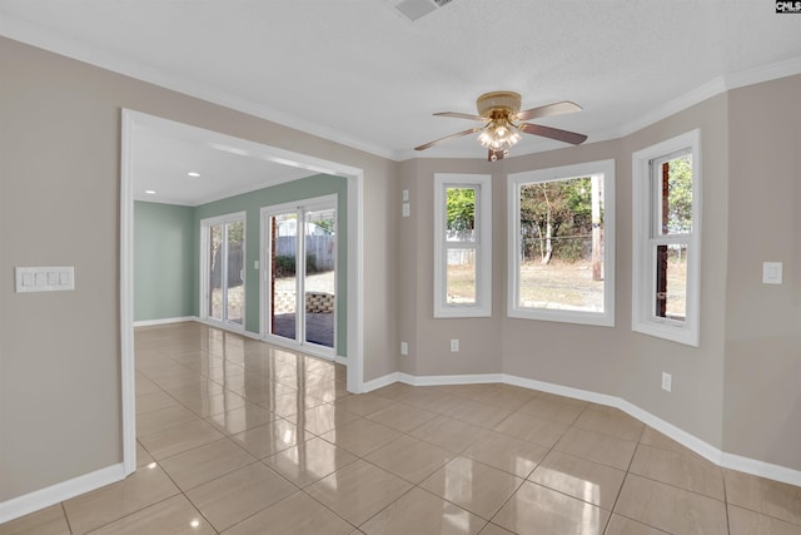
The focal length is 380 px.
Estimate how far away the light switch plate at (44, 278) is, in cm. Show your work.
Opposite edges: (15, 279), (74, 279)
Physical size ≈ 32.3 cm
Size in pixels = 74 - 15 = 59 px
Depth = focal length * physical size / size in pixels = 380 * 32.3 / 59 = 208.0 cm
